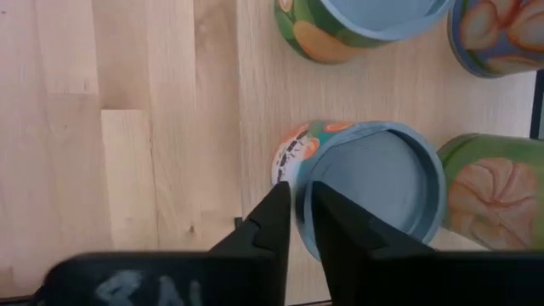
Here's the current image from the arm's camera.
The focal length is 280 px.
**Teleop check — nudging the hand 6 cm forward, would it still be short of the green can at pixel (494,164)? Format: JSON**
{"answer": false}

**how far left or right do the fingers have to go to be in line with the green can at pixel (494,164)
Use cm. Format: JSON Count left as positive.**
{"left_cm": -10.4}

